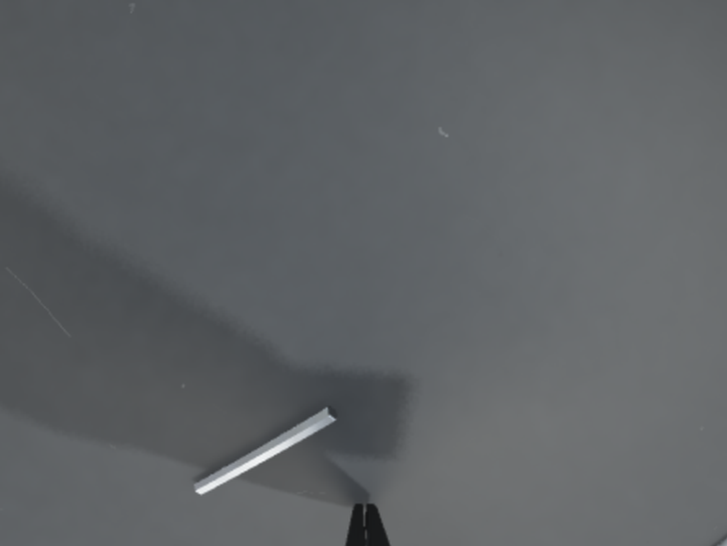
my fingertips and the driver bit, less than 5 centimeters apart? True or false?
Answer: true
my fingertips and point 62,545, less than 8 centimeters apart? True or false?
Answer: false
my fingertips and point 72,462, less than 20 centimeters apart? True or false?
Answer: true
